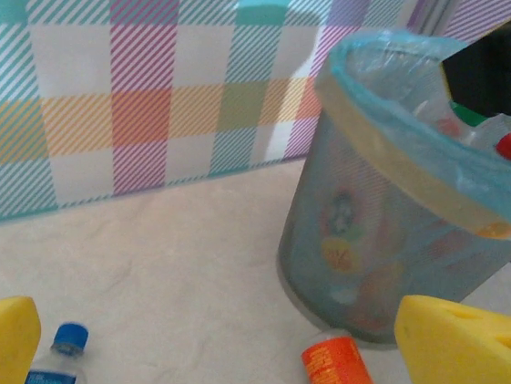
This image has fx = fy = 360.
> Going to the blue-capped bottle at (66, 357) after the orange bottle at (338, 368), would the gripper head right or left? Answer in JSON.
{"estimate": "left"}
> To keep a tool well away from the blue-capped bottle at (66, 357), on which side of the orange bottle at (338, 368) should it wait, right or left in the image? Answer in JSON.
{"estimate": "right"}
